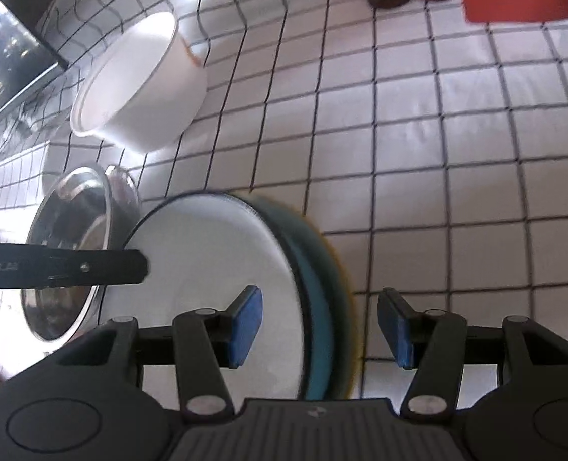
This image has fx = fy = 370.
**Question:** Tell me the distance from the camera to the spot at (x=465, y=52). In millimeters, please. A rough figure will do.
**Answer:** about 239 mm

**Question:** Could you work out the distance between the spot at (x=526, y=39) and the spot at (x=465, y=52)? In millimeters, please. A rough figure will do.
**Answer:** about 53 mm

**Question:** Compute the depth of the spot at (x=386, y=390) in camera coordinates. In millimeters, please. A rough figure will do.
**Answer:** about 198 mm

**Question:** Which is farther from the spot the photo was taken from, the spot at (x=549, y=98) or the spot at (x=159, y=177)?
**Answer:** the spot at (x=159, y=177)

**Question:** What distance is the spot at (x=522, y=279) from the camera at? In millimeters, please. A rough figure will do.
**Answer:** about 180 mm

